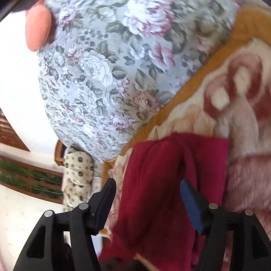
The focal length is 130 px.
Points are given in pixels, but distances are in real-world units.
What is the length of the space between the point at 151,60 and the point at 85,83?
0.255 meters

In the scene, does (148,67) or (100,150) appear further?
(100,150)

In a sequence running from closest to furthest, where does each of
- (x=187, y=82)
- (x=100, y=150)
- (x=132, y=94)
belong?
1. (x=187, y=82)
2. (x=132, y=94)
3. (x=100, y=150)

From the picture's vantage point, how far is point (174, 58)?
0.874ft

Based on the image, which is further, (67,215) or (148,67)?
(148,67)

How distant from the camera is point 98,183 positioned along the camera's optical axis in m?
0.755

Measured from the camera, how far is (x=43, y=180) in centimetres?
200.1

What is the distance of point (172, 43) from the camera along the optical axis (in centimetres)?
24.1

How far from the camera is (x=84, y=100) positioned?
18.79 inches

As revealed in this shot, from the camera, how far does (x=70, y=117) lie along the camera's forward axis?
0.572 meters

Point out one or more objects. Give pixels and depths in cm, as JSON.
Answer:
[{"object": "grey floral bedspread", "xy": [111, 68], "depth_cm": 35.3}]

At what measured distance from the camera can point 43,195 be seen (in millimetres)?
1901

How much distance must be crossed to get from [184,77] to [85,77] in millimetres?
322

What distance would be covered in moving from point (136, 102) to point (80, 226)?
38.1cm

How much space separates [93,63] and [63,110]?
30.6cm

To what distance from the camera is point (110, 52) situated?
31.5 centimetres

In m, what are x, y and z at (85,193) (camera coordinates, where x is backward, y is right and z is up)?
(-0.755, -0.342, -0.379)

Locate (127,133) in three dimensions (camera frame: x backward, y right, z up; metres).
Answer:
(-0.519, -0.032, 0.008)
